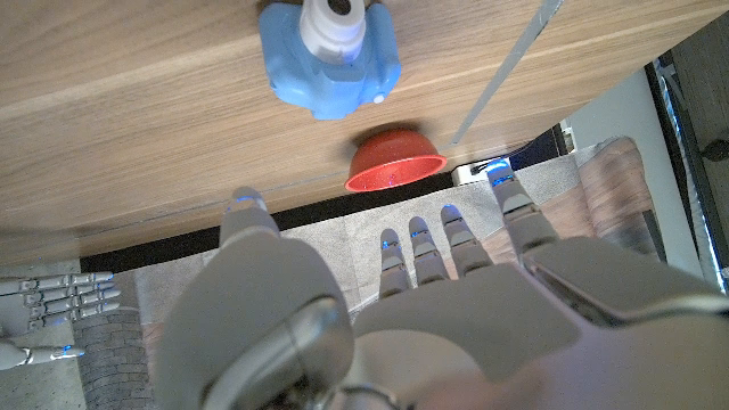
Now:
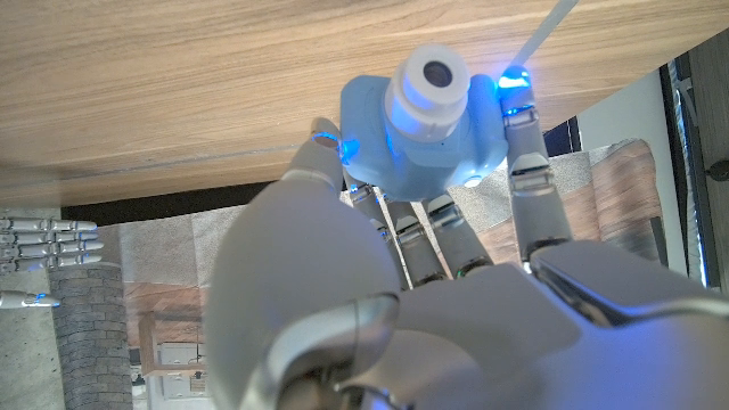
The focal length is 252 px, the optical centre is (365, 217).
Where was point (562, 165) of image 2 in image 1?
[549, 170]
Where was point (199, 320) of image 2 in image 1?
hidden
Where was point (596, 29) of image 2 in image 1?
[548, 67]
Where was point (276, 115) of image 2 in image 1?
[273, 164]
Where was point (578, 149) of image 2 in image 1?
[564, 152]
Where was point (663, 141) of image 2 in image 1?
[654, 127]
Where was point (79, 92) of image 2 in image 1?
[101, 172]
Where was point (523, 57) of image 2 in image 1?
[488, 94]
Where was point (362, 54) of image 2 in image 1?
hidden
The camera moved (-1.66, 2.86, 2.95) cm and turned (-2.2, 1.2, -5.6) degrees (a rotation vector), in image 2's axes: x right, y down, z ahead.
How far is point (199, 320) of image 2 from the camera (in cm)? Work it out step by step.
Same point in image 1: hidden, so can't triangulate
Depth by eye: about 71.7 cm
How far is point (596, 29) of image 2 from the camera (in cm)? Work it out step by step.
Same point in image 1: (548, 67)
Lens distortion: small, but non-square pixels can throw off triangulation
Depth by eye: about 25.5 cm
